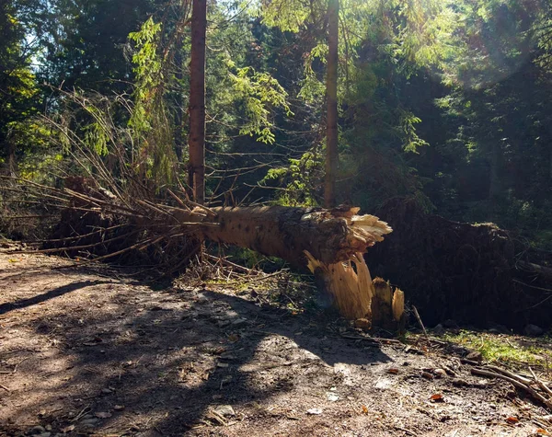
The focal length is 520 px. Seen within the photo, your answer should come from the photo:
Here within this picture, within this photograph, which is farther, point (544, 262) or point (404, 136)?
point (404, 136)

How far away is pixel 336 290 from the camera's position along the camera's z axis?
18.4 ft

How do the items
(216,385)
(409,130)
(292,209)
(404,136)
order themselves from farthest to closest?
(404,136) → (409,130) → (292,209) → (216,385)

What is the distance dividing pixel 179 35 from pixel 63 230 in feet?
13.1

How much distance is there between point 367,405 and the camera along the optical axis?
3.29 m

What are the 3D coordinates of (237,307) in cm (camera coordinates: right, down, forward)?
(-41, 96, 562)

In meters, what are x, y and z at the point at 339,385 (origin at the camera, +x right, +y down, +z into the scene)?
(0.44, 1.15, 3.60)

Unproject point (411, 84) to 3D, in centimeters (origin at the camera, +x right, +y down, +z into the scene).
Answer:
(565, -559, 2170)

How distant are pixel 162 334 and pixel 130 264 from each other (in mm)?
3832

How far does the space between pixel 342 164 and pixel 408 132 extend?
1.94m

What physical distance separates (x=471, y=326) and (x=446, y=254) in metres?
1.19

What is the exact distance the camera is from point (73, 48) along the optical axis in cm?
1970

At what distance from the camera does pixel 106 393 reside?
132 inches

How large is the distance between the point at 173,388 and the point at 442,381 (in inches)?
74.7

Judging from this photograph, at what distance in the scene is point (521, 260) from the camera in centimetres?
772

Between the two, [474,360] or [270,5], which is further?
[270,5]

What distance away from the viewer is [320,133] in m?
10.6

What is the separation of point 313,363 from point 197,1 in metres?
6.90

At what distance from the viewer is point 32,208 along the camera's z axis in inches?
404

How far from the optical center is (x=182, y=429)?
2916 millimetres

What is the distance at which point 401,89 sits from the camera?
70.2ft

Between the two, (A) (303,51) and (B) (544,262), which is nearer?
(B) (544,262)

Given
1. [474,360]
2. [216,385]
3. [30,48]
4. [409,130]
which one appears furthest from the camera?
[30,48]
